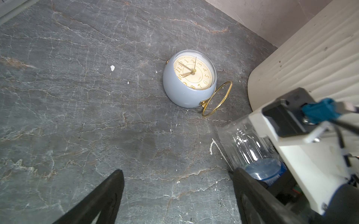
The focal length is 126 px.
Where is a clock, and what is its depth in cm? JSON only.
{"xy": [186, 90], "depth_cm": 18.0}
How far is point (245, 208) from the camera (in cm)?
8.1
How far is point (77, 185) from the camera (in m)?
0.142
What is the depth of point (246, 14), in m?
0.394
